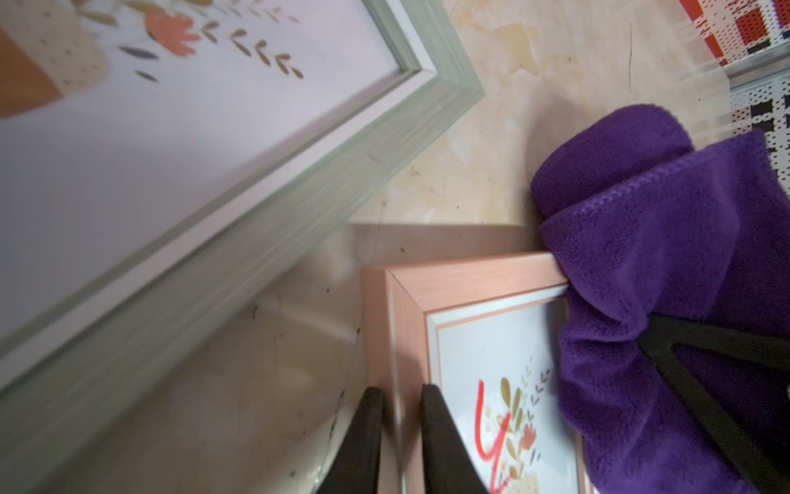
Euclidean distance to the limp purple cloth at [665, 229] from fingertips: 13.6 centimetres
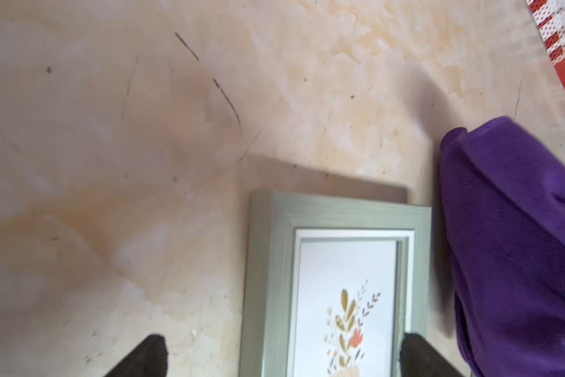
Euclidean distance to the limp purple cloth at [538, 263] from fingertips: 19.8 centimetres
